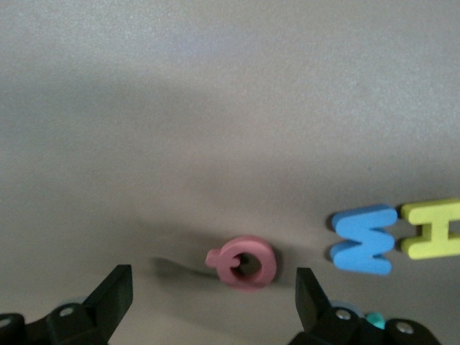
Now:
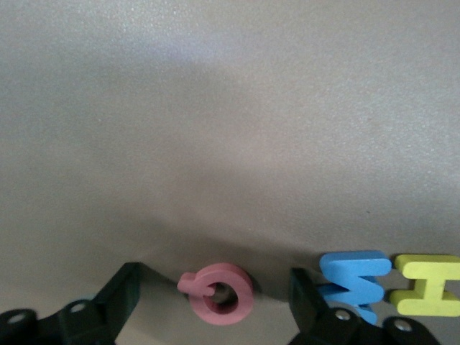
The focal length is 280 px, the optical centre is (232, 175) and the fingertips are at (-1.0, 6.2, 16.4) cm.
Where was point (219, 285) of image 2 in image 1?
[243, 255]
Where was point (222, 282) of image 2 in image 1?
[246, 252]
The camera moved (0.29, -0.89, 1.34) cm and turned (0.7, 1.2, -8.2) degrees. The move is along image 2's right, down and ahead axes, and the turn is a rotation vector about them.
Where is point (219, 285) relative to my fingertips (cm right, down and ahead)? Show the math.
Same point in image 1: (243, 255)
Lens distortion: small
Corrected for the turn = (243, 255) rotated by (-0.7, -1.2, 8.2) degrees = (225, 259)
Shift in y = 259 - 285 = -26 px
Pixels from centre = 259 - 175 = 84 px
Depth = (focal length * move down - pixels from centre * move ahead) / shift = (280 * (-0.89) - 84 * 1.34) / (-26) = (-249.2 - 112.56) / (-26) = -361.76 / (-26) = 13.9 cm
Right of the camera = (x - centre x) * depth / focal length = (219 - 232) * 13.9 / 280 = -0.6 cm
Down from the camera = (y - centre y) * depth / focal length = (285 - 175) * 13.9 / 280 = 5.5 cm
From the fingertips = (right, down, depth) - fingertips = (-0.6, 5.5, 13.9) - (-1.0, 6.2, 16.4) = (0.4, -0.7, -2.5) cm
Would the fingertips close on that exact spot? yes
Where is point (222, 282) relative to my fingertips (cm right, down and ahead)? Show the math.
Same point in image 1: (246, 252)
Lens distortion: small
Corrected for the turn = (246, 252) rotated by (-0.7, -1.2, 8.2) degrees = (229, 256)
Shift in y = 256 - 282 = -26 px
Pixels from centre = 256 - 175 = 81 px
Depth = (focal length * move down - pixels from centre * move ahead) / shift = (280 * (-0.89) - 81 * 1.34) / (-26) = (-249.2 - 108.54) / (-26) = -357.74 / (-26) = 13.8 cm
Right of the camera = (x - centre x) * depth / focal length = (222 - 232) * 13.8 / 280 = -0.5 cm
Down from the camera = (y - centre y) * depth / focal length = (282 - 175) * 13.8 / 280 = 5.3 cm
From the fingertips = (right, down, depth) - fingertips = (-0.5, 5.3, 13.8) - (-1.0, 6.2, 16.4) = (0.5, -0.9, -2.6) cm
Would the fingertips close on that exact spot? maybe
